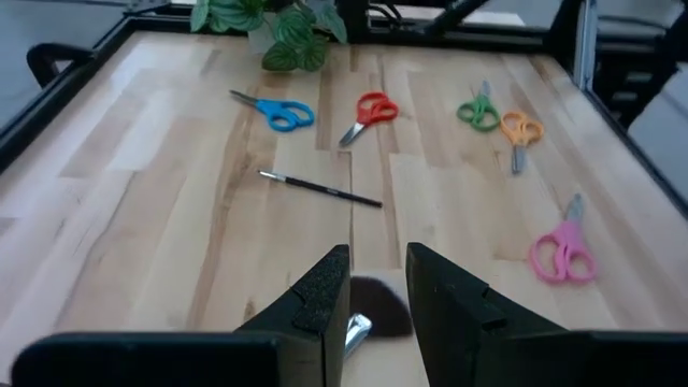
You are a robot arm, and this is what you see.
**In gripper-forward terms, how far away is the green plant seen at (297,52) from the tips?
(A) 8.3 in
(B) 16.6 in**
B

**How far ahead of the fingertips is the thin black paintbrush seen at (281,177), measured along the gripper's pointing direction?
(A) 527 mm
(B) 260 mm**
B

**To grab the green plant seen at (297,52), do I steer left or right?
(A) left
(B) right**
A

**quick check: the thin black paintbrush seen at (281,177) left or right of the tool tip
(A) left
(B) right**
A

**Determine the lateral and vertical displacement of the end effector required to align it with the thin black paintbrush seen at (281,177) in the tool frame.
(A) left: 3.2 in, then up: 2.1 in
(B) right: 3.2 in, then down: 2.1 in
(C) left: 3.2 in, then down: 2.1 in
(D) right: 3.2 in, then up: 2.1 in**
C

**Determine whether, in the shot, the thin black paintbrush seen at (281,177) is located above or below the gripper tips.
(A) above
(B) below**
A

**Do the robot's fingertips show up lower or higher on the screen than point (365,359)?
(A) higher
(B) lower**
A

